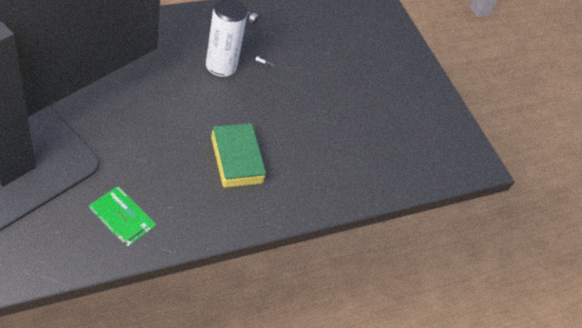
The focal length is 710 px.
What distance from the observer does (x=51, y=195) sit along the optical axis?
1.00 metres

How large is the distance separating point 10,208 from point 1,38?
0.910ft

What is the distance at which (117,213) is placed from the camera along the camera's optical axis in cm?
101.4

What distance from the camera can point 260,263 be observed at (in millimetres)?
1938

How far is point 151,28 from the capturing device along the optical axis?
104.2cm

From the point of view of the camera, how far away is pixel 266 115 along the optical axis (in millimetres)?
1173

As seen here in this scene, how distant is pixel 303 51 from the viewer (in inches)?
50.27

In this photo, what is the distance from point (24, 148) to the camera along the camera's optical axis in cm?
96.8

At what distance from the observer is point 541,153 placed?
7.804 feet

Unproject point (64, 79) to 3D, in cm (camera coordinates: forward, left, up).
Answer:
(97.2, 31.4, 11.7)

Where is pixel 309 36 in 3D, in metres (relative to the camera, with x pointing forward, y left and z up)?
(1.301, -0.033, 0.232)

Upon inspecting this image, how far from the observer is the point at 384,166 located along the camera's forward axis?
3.804 feet

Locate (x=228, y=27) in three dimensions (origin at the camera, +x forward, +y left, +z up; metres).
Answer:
(1.108, 0.098, 0.213)

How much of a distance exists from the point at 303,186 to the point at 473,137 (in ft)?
1.09

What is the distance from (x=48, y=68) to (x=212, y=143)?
0.942 ft
